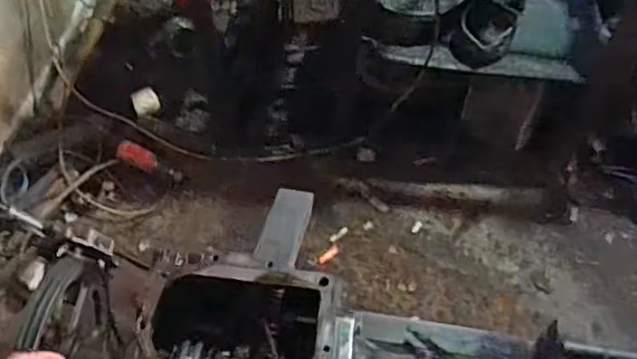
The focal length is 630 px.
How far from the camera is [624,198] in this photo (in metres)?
1.707

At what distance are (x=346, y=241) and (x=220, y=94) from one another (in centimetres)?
61.7

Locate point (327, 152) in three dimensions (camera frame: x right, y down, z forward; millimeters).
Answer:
(23, -75, 1749)

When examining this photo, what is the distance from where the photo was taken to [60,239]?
56.28 inches

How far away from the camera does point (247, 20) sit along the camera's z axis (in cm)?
185.9

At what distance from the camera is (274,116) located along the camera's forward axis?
179.5 cm

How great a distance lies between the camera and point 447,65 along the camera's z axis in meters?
1.622

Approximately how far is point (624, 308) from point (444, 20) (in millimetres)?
804

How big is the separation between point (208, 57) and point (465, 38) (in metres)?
0.759

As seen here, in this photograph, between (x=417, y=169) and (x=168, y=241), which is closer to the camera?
(x=168, y=241)

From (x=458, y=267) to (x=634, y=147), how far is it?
1.747 ft

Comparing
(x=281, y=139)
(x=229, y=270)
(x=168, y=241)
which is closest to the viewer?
(x=229, y=270)

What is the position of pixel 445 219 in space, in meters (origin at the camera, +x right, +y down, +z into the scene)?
(0.331, 0.105, 1.713)

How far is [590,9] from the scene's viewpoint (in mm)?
1750

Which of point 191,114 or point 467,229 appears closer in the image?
point 467,229

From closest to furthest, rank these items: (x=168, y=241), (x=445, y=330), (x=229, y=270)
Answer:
(x=229, y=270), (x=445, y=330), (x=168, y=241)

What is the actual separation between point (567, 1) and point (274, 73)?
33.03 inches

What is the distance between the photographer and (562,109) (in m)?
1.679

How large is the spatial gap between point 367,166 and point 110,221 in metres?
0.725

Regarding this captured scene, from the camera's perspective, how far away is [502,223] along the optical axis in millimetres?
1728

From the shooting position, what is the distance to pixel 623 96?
5.232ft

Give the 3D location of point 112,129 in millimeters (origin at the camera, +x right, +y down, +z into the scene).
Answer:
(-599, -146, 1778)
